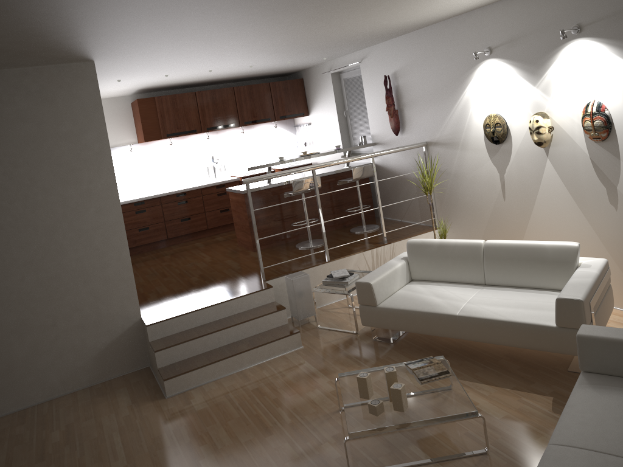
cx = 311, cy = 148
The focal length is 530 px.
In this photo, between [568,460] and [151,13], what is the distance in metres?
3.19

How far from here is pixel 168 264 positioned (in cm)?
675

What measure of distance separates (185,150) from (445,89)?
178 inches

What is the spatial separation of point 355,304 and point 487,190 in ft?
6.00

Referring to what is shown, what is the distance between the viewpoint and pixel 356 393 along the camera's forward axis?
10.9 feet

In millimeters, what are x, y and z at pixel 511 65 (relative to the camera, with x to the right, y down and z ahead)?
(1887, -784, 5031)

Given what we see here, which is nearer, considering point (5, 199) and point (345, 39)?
point (5, 199)

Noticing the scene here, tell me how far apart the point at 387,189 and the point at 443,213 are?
111 centimetres

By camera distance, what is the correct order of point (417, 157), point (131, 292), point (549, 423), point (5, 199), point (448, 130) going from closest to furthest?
point (549, 423), point (5, 199), point (131, 292), point (448, 130), point (417, 157)

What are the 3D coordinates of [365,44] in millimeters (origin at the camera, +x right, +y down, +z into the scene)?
(681, -1311, 6735)

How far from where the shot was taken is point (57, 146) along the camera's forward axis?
457 cm

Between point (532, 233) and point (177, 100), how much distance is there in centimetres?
525

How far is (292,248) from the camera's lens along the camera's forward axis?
6.55 meters

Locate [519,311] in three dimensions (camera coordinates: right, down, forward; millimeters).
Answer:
(1485, 1164, 3808)

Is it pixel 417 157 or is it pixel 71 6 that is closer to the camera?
pixel 71 6

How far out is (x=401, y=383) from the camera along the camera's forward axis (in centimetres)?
337

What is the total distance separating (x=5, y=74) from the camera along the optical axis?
441 cm

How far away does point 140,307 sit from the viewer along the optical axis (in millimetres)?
5144

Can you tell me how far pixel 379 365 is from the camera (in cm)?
418

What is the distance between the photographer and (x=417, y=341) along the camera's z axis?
14.7 ft

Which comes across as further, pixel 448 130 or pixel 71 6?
pixel 448 130

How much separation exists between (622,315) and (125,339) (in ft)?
13.9

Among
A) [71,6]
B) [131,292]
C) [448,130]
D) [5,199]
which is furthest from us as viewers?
[448,130]
